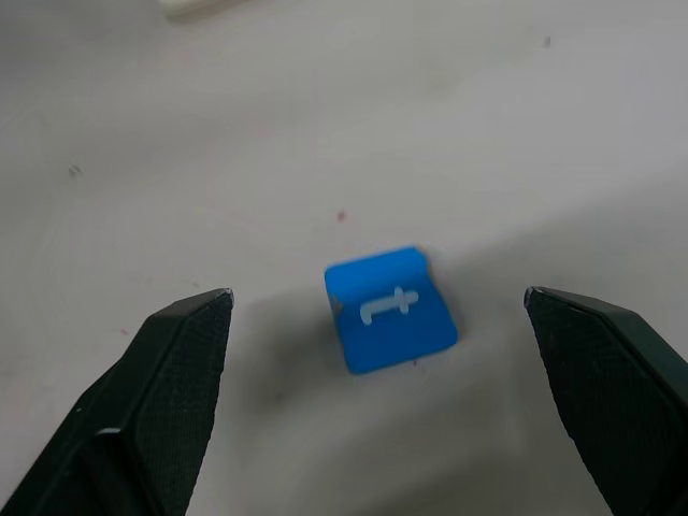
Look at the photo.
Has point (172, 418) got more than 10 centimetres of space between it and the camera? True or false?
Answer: False.
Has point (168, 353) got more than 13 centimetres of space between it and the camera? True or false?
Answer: False.
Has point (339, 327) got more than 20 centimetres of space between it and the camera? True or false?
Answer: False.
